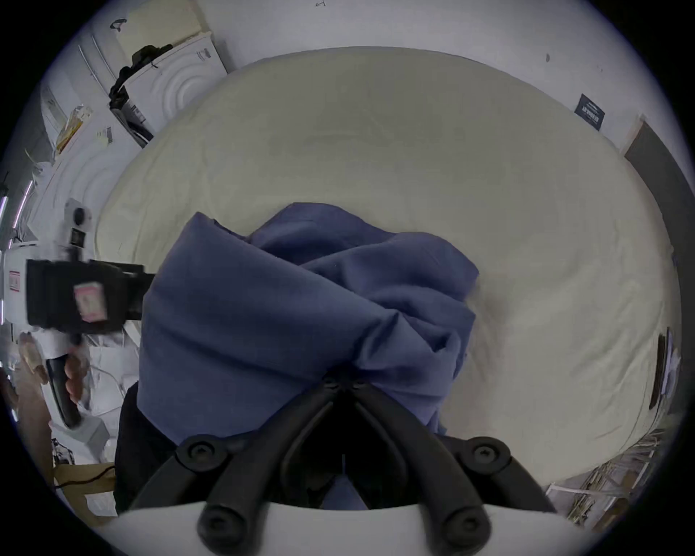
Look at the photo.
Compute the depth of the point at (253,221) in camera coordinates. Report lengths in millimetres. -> Approximately 166 millimetres.
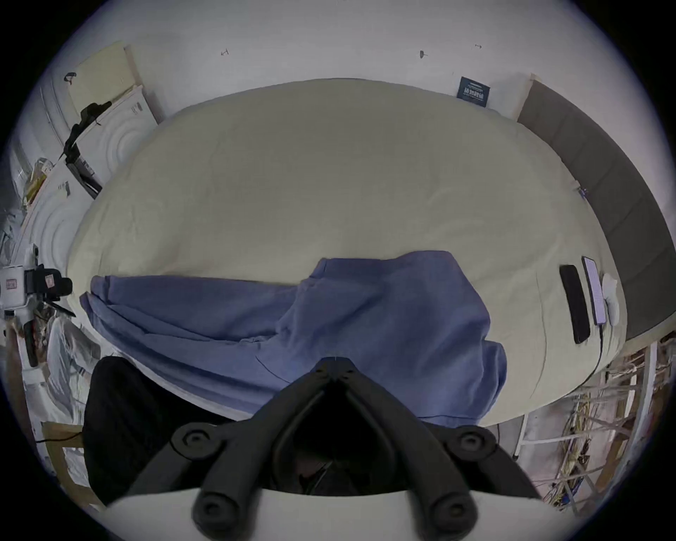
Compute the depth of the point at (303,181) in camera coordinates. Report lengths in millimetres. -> Approximately 287 millimetres.
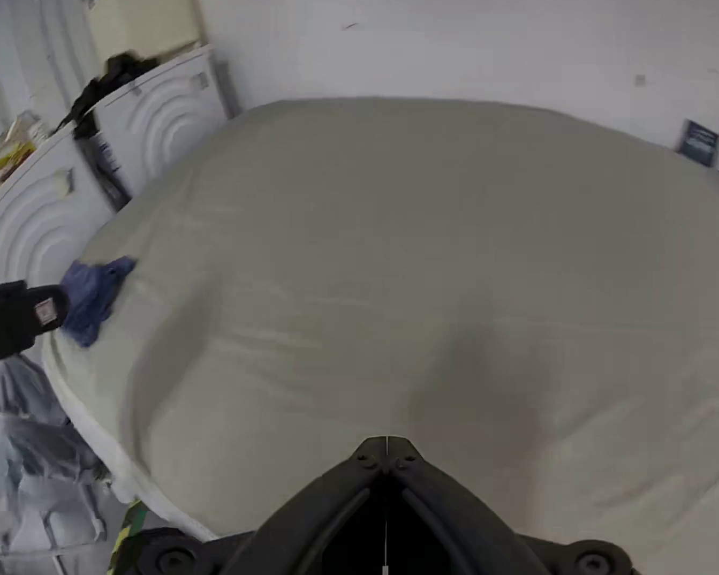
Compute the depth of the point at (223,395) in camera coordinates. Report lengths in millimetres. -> Approximately 303 millimetres.
